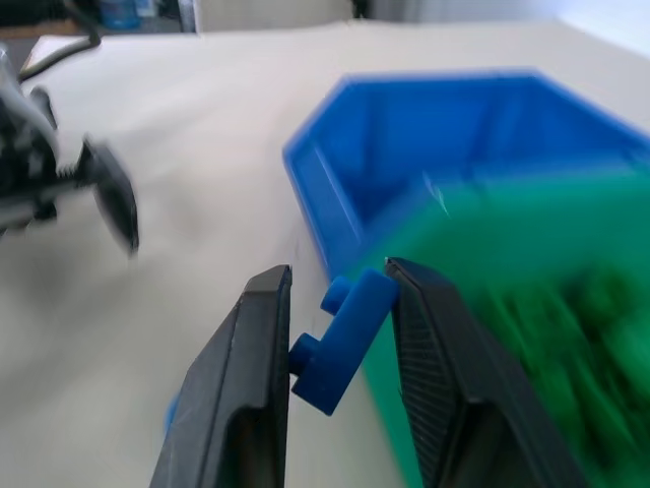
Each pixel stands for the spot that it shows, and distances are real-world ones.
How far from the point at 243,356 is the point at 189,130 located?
0.335 m

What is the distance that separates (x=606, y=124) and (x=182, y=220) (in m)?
0.263

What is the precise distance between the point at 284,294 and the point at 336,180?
0.146 meters

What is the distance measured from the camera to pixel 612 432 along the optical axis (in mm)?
149

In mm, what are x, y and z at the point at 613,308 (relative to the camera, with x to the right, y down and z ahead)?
(141, 31, 190)

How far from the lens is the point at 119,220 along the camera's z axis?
184 mm

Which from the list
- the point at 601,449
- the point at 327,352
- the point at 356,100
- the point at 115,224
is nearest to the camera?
the point at 327,352

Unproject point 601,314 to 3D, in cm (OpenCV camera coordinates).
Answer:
(13.4, 3.4, 19.0)

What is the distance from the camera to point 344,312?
0.086 meters

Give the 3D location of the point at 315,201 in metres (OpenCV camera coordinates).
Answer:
(-0.003, -0.023, 0.223)

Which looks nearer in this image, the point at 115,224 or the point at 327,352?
the point at 327,352

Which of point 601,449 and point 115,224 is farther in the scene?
point 115,224

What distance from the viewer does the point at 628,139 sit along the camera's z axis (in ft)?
0.706

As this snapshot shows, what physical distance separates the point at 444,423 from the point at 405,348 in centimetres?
2.4

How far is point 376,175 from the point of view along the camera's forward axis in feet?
0.916

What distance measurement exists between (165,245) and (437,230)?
0.558ft

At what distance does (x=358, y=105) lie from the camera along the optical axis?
24.8 centimetres

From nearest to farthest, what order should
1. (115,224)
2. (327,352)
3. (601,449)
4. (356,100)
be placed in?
1. (327,352)
2. (601,449)
3. (115,224)
4. (356,100)

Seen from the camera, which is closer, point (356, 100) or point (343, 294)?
point (343, 294)

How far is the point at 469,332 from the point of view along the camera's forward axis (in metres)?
0.065

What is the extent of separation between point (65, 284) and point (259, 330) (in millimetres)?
205

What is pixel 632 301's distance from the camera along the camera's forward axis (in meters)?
0.192

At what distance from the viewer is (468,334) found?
65mm
